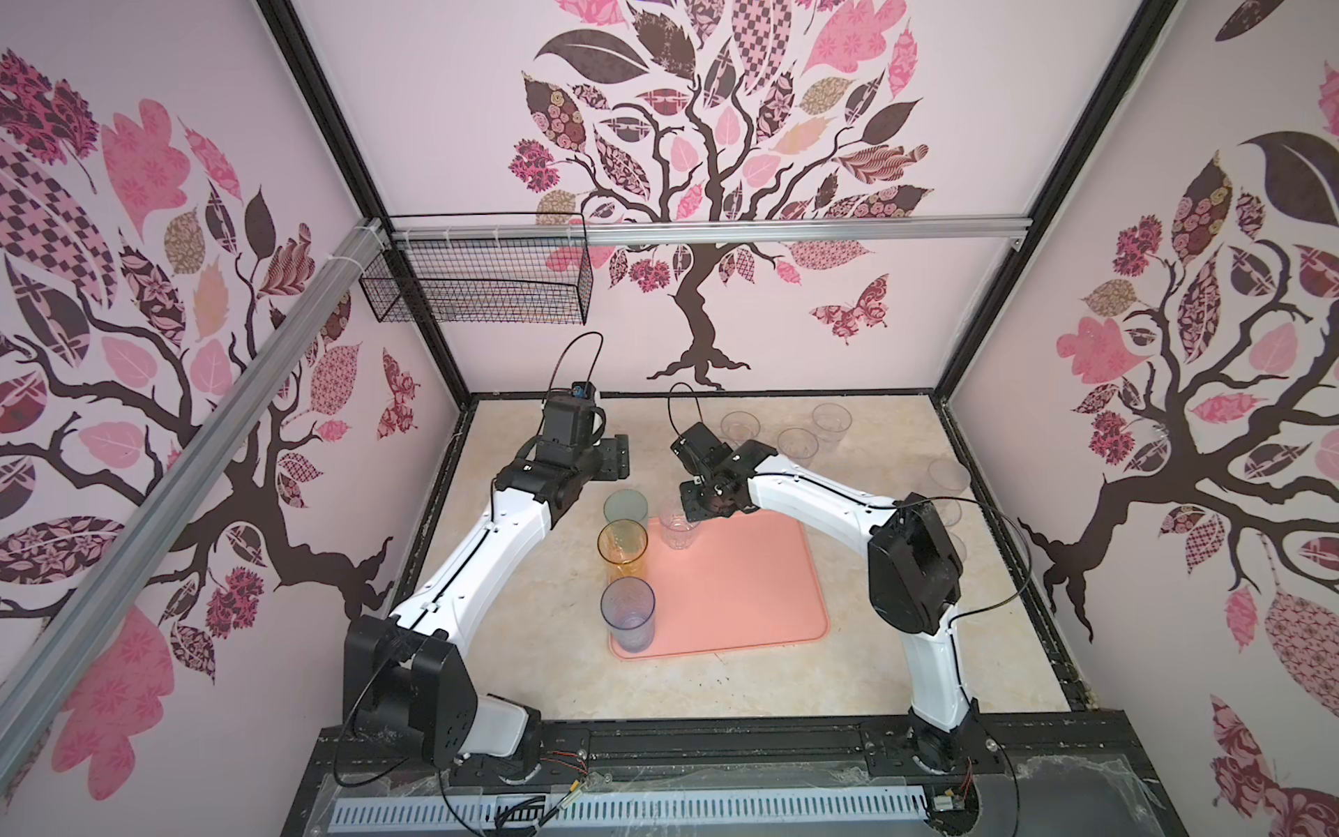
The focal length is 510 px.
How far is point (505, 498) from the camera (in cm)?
55.2
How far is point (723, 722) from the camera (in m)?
0.79
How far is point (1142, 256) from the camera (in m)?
0.74
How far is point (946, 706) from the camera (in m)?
0.62
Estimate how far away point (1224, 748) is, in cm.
64.6
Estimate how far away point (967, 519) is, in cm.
100.9
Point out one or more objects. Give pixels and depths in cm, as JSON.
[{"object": "blue plastic cup", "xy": [628, 601], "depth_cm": 80.8}, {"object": "clear cup", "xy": [828, 424], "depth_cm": 112.7}, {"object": "black base rail", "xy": [1049, 759], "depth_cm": 75.2}, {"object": "white slotted cable duct", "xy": [477, 808], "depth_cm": 71.7}, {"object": "clear dotted cup right row", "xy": [950, 476], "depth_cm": 100.7}, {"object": "black wire basket", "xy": [430, 269], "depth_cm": 96.1}]
